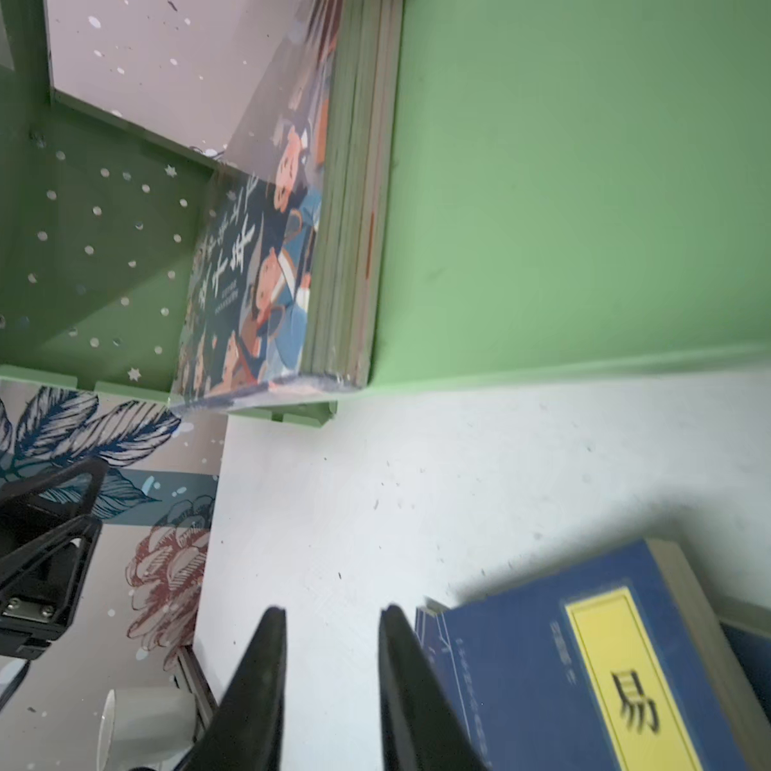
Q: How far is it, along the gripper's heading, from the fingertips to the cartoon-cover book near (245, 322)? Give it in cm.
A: 12 cm
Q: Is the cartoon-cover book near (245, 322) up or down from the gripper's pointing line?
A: Up
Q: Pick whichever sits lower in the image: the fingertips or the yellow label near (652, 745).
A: The yellow label near (652, 745)
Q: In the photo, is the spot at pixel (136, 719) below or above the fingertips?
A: Below
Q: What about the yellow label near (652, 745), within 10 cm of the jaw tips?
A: No
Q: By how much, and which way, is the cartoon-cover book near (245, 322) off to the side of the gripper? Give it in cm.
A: 4 cm left
